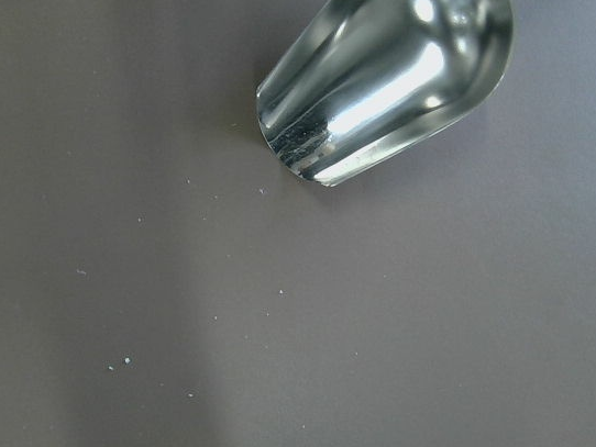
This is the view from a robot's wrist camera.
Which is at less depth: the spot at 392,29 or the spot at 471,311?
the spot at 392,29
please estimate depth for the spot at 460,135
12.2 inches
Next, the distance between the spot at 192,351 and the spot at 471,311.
6.9 inches
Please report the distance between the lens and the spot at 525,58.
12.2 inches
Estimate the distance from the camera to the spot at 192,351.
12.3 inches
